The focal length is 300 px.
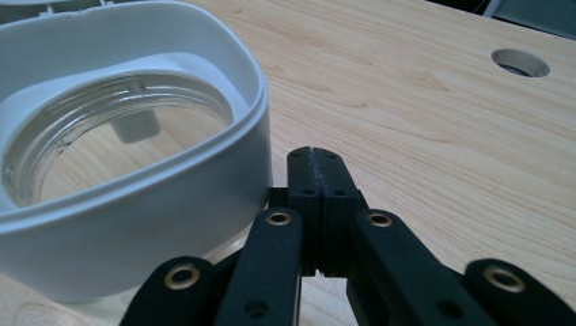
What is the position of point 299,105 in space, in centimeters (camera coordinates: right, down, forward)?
(0.9, -4.5, 23.1)

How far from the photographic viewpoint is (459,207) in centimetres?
17.6

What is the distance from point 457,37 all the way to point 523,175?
0.19 metres

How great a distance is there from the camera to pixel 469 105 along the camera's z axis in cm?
23.8

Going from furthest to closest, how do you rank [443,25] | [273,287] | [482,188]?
1. [443,25]
2. [482,188]
3. [273,287]

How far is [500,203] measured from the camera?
179 mm

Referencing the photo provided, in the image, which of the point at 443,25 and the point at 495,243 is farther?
the point at 443,25

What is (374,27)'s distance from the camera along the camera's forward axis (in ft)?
1.04

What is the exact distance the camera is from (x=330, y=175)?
0.09m

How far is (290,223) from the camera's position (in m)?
0.07

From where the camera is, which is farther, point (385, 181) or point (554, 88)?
point (554, 88)

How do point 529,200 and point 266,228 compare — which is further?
point 529,200

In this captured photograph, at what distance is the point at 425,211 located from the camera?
17.4cm

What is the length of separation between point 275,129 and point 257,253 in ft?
0.52

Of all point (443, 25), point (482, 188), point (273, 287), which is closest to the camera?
point (273, 287)

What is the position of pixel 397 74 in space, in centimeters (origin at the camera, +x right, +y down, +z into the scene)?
(9.8, -7.9, 26.3)

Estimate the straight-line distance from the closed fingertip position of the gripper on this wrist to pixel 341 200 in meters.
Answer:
0.04

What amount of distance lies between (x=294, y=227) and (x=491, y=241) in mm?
149

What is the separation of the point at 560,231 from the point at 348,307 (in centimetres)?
13.5

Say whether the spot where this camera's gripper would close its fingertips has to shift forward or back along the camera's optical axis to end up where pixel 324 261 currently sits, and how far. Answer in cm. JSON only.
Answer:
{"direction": "back", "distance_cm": 3.1}

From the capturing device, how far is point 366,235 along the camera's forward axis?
0.07m

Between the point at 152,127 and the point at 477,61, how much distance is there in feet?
0.97

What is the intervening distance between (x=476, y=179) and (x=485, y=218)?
2.8cm

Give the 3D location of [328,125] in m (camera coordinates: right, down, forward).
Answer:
(0.030, -0.027, 0.217)

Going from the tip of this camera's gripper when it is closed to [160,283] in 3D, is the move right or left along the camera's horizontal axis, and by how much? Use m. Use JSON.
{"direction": "left", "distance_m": 0.033}

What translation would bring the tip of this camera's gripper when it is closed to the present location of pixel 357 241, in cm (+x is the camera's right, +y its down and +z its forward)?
(0.8, 1.2, -4.3)

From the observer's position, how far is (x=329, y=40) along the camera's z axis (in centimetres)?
29.6
